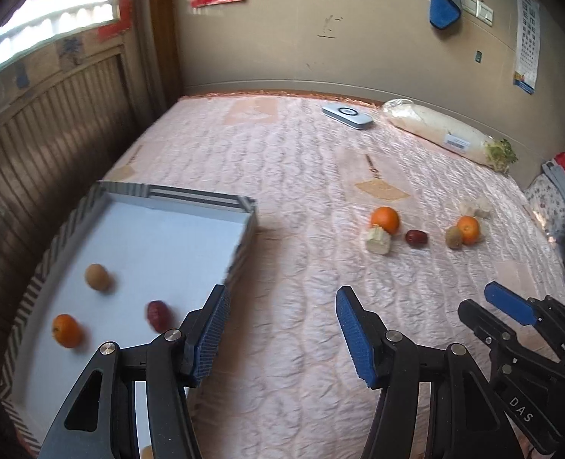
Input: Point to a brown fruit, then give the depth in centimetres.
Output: (97,277), 16 cm
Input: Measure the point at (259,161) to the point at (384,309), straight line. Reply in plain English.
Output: As the crow flies, the point at (259,161) to the point at (384,309) is 24 cm.
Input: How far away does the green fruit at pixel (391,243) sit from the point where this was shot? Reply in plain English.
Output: No green fruit in view, so I can't say.
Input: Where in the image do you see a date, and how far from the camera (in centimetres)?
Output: (158,315), 15 cm
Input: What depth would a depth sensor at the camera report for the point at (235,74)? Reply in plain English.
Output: In camera coordinates, the point at (235,74) has a depth of 61 cm.
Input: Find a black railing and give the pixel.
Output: I don't see a black railing.
